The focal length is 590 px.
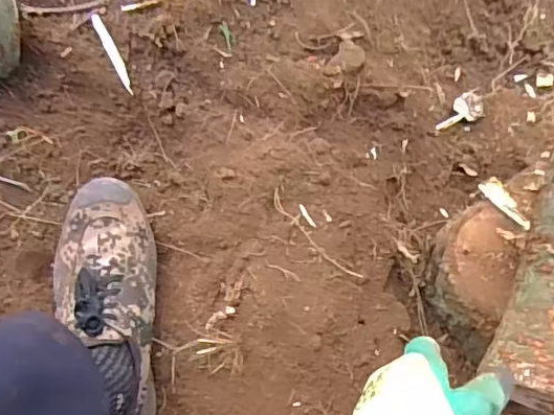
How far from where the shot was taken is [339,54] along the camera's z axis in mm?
697

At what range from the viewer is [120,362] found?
1.770 feet

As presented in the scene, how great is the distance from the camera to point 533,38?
2.641 feet

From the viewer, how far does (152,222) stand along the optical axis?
654 millimetres

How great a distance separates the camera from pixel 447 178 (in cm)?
76.3

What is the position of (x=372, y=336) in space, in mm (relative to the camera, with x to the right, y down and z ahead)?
(99, 136, 609)

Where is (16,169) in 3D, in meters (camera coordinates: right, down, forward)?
(-0.296, -0.041, 0.665)

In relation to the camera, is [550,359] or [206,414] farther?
[206,414]

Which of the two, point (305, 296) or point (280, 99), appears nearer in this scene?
point (305, 296)

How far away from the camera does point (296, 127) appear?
681 mm

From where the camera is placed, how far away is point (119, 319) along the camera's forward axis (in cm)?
55.4

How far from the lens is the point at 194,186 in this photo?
647 millimetres

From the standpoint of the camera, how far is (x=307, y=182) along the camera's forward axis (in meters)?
0.646

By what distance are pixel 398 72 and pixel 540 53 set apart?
0.199m

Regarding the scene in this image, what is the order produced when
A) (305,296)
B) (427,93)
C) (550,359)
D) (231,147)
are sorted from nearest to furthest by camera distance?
(550,359) → (305,296) → (231,147) → (427,93)

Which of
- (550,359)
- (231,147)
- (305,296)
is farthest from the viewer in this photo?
(231,147)

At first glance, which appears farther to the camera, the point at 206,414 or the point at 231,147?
the point at 231,147

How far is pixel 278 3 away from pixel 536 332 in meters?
0.463

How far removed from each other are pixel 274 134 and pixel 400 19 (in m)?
0.239

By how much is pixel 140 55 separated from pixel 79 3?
126 millimetres

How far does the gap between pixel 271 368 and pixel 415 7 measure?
1.624ft

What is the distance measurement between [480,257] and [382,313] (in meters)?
0.111

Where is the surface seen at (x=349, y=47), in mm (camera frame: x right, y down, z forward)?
(78, -174, 699)
